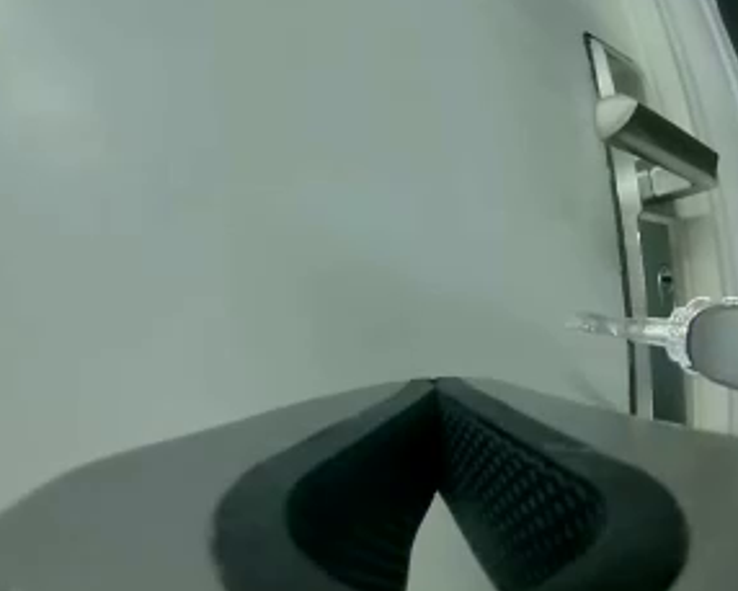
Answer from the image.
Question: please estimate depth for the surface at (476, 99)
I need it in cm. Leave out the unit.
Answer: 17.9

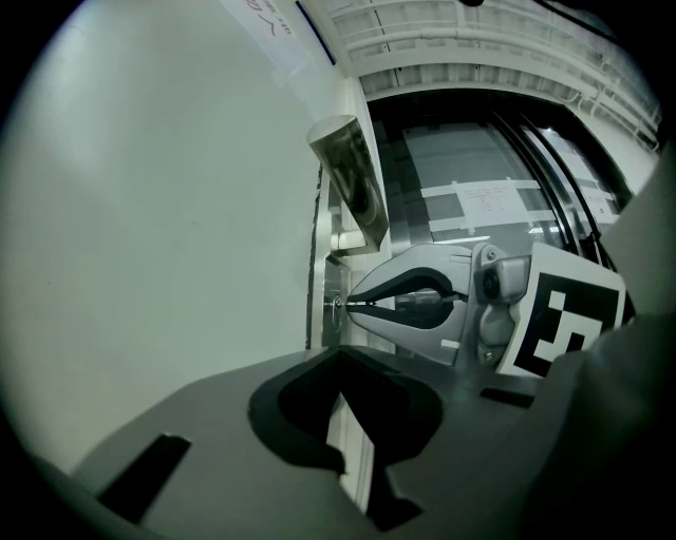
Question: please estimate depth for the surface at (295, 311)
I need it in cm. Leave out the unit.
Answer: 12.3

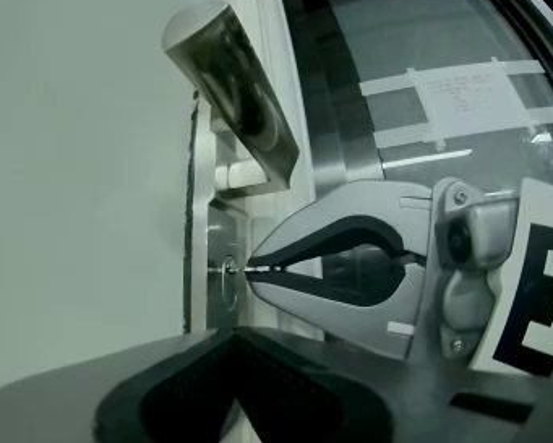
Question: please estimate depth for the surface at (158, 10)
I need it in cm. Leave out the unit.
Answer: 12.7

